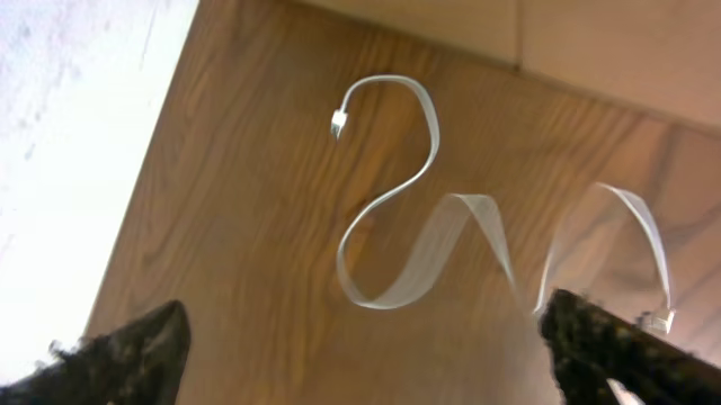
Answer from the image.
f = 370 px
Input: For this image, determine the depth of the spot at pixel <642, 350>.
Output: 0.066 metres
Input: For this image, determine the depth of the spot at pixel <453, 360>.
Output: 0.340 metres
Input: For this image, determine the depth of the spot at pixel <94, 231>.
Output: 0.502 metres
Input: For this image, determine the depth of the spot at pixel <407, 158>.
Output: 0.363 metres
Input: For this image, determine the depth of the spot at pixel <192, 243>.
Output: 0.475 metres
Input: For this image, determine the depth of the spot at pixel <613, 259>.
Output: 0.291 metres
